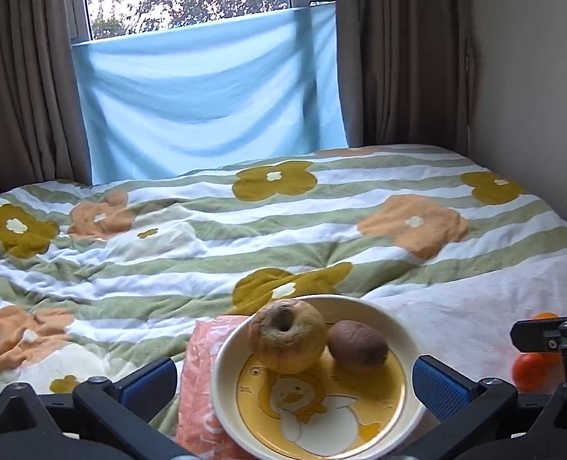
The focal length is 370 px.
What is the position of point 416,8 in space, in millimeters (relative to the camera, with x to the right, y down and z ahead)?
(518, -920, 1220)

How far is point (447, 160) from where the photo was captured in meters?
1.27

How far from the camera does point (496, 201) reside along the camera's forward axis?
95.3 cm

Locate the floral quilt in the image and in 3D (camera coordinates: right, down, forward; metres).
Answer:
(204, 249), at (-0.200, 0.048, 0.909)

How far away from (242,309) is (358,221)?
0.40 metres

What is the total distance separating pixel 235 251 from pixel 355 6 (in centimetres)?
106.6

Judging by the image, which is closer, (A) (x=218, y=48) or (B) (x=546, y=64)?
(B) (x=546, y=64)

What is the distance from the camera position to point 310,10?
4.453ft

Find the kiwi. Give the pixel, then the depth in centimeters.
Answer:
(359,339), 32.3 centimeters

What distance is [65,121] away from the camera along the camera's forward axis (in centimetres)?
128.0

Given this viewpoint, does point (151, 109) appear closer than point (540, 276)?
No

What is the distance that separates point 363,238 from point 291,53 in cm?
97.8

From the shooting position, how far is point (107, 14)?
1225 mm

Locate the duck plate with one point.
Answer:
(228, 367)

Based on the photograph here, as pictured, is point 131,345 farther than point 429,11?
No

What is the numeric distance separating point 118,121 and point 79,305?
0.95 meters

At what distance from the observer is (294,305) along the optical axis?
334 millimetres

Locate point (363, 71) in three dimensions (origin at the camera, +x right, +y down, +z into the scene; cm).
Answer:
(32.4, -67.3, 140.8)

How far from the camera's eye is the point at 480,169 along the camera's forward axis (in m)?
1.18

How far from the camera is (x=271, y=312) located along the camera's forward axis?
0.33m
